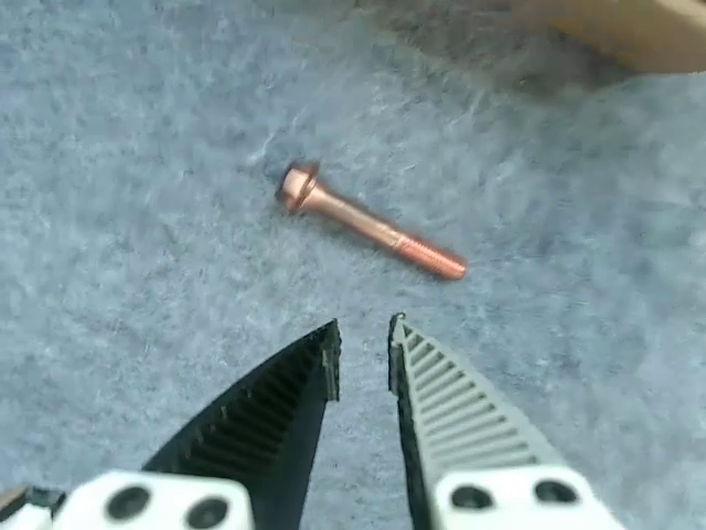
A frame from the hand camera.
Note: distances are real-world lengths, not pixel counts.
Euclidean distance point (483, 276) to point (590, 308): 5 cm
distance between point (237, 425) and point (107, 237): 11 cm
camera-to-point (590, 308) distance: 20 cm
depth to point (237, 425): 10 cm
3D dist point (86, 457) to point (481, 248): 18 cm
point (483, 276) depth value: 20 cm
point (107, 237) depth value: 18 cm
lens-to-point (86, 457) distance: 20 cm
